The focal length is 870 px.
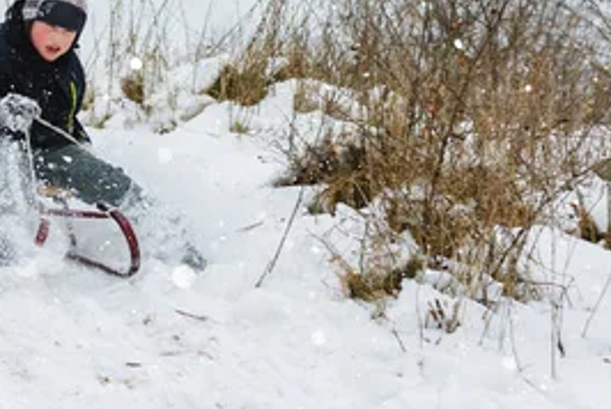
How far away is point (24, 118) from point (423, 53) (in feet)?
5.54

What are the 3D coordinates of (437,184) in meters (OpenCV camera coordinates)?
(0.50, -0.08, 3.37)

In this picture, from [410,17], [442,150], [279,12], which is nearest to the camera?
[442,150]

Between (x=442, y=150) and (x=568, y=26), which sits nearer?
(x=442, y=150)

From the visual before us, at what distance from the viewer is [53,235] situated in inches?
145

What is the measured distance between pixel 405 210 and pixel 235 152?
1.62 meters

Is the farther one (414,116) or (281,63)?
(281,63)

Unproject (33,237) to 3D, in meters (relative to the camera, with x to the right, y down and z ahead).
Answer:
(-1.12, 0.14, 3.53)

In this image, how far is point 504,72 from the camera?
381 cm

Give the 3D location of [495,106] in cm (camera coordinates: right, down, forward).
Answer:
(77, -40, 357)

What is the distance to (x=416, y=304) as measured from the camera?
10.0ft

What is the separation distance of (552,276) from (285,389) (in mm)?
1206

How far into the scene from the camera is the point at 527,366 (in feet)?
9.33

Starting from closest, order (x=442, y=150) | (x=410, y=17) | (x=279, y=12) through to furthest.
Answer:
(x=442, y=150) → (x=410, y=17) → (x=279, y=12)

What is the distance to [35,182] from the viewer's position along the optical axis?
3.62 metres

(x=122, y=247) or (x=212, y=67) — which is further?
(x=212, y=67)

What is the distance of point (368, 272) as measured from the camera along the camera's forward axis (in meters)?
3.21

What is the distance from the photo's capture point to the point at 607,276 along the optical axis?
3418 mm

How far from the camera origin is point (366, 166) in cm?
379

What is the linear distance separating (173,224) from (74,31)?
95 centimetres

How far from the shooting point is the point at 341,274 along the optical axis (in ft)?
10.6

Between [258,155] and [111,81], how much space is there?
1695 mm

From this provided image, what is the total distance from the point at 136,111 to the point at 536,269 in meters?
3.11
